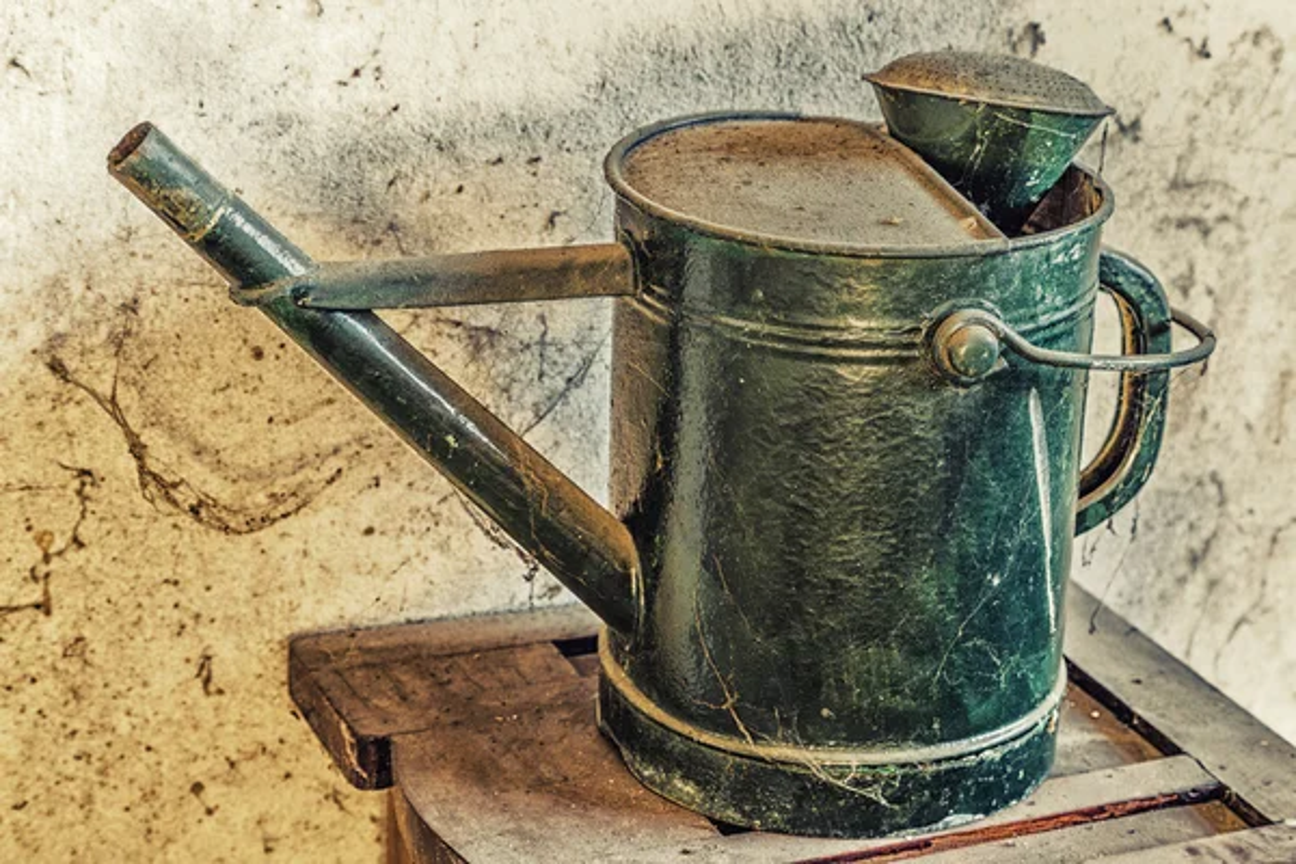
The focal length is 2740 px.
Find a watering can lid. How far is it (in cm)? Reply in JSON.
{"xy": [793, 184], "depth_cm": 124.5}
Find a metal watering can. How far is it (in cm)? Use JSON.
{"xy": [783, 452], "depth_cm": 121.8}
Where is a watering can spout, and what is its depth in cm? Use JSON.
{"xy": [407, 370], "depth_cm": 124.5}
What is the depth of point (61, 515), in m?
1.384
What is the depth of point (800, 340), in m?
1.199
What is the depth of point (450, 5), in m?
1.364
